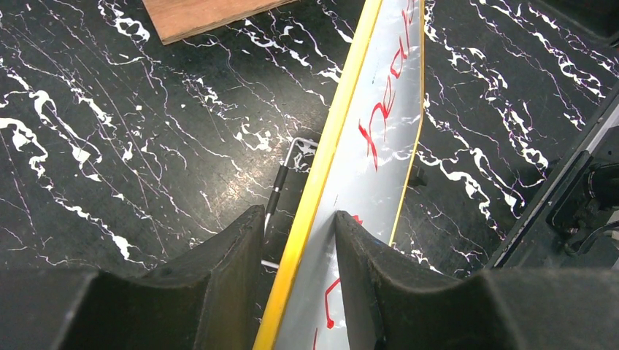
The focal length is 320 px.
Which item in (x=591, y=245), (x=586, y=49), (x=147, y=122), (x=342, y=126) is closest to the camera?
(x=342, y=126)

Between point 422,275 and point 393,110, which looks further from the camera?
point 393,110

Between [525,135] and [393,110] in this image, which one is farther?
[525,135]

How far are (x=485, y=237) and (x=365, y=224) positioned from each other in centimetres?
29.7

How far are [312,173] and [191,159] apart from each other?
277 millimetres

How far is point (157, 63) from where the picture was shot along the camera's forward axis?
1.210 ft

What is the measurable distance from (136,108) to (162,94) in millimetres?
32

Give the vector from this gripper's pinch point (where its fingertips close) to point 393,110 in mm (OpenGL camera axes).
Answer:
(63, 63, -63)

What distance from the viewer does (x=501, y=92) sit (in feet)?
1.462

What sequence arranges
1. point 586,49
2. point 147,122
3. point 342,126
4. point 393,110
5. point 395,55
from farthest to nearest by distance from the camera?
point 586,49, point 147,122, point 393,110, point 395,55, point 342,126

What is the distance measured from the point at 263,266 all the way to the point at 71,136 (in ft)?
0.840

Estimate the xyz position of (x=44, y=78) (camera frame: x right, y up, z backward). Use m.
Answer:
(-0.287, 0.111, -0.346)

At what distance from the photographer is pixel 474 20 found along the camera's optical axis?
45.4 centimetres

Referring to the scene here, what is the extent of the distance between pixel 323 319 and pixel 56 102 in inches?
14.67

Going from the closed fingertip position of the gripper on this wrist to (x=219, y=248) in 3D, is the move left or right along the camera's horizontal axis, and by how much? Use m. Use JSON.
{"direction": "left", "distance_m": 0.023}

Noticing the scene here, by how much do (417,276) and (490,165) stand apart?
42.5 cm

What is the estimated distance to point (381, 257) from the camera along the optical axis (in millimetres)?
87

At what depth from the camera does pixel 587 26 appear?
0.514 ft

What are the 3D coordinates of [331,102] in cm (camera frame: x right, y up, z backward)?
(3.5, 9.6, -39.9)

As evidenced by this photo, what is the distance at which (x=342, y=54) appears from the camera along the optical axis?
1.349ft

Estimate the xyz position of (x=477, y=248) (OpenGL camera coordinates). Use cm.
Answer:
(22.6, -9.2, -40.8)

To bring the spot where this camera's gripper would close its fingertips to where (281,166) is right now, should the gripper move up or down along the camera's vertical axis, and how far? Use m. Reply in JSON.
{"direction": "up", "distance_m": 0.031}

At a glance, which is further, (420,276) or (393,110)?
(393,110)

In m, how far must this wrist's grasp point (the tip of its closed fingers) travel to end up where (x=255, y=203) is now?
0.225

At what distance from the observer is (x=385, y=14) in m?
0.148

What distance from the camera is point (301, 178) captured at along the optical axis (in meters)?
0.380

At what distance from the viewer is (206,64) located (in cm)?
37.9
